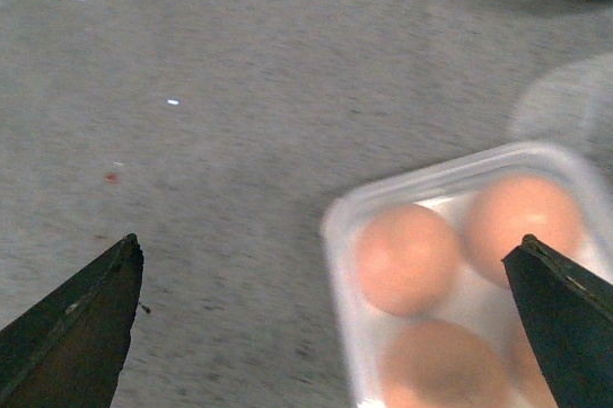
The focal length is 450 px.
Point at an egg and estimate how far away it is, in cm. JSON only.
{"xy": [408, 256], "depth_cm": 17.3}
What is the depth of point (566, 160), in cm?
22.5
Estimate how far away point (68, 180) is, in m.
0.30
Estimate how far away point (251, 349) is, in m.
0.21
